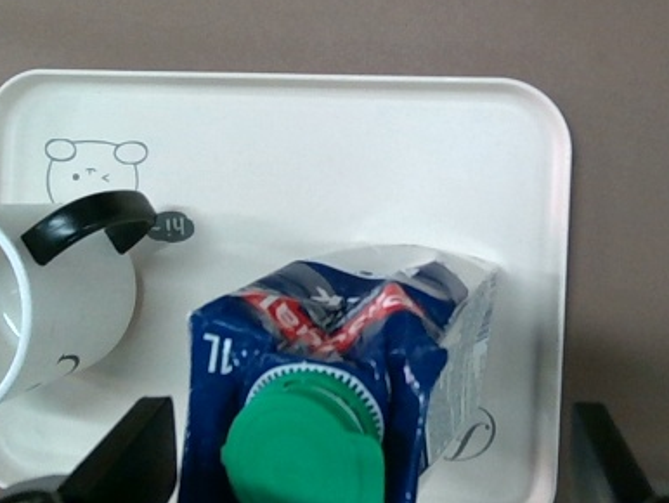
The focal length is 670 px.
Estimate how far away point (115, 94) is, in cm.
35.3
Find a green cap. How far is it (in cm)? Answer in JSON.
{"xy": [304, 463], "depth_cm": 13.2}
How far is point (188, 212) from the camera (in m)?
0.345
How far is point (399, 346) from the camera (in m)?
0.146
